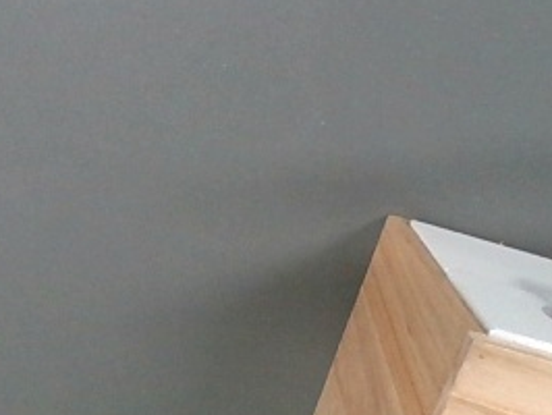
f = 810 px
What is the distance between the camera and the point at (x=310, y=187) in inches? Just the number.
23.2
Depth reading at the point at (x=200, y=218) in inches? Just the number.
23.3
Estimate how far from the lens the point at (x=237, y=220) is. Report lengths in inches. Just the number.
23.3
